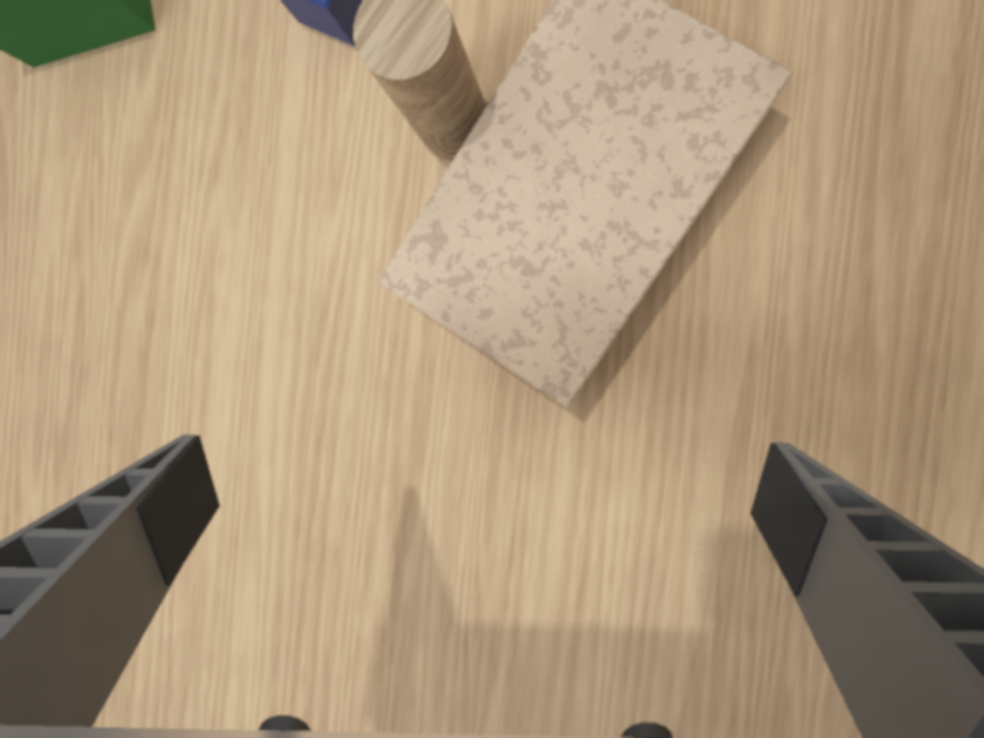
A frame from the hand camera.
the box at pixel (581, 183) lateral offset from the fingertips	Right by 2.6 cm.
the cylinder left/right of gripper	Left.
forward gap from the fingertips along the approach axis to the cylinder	7.1 cm.
